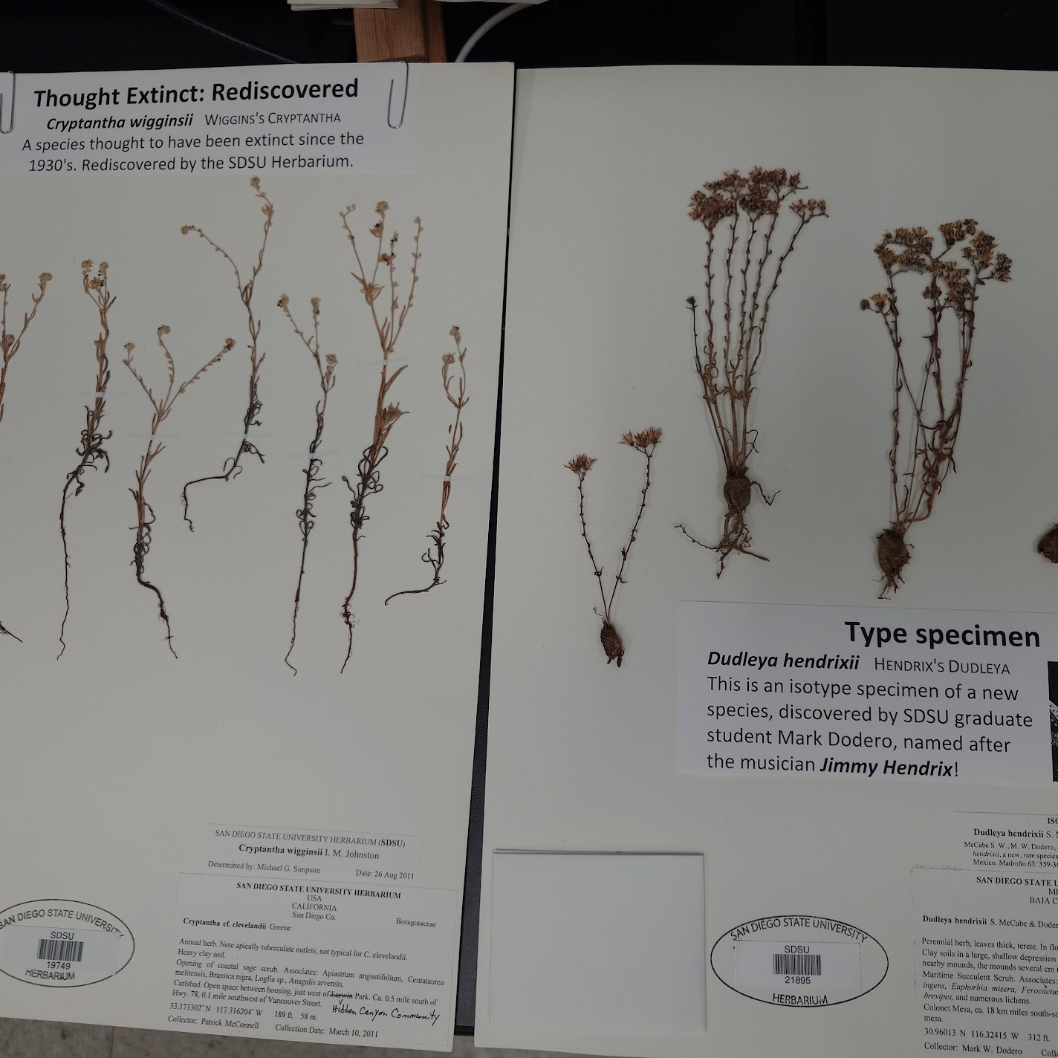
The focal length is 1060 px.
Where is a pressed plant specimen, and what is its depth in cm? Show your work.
Position in the image: (386, 380)
Edge pixels: (344, 668), (386, 206)
Size in pixels = sqrt((386 - 344)^2 + (668 - 206)^2) = 464 px
Real size: about 19.5 cm
Distance = focal length * real size / size in pixels = 1060 * 19.5 / 464 = 44.5 cm
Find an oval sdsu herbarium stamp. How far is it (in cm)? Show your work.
Position in the image: (799, 961)
Edge pixels: (710, 957), (888, 964)
Size in pixels = sqrt((888 - 710)^2 + (964 - 957)^2) = 178 px
Real size: about 6.8 cm
Distance = focal length * real size / size in pixels = 1060 * 6.8 / 178 = 40.5 cm
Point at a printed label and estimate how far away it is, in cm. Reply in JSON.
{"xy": [939, 695], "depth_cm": 41.8}
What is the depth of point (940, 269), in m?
0.439
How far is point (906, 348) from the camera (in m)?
0.437
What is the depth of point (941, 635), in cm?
42.0
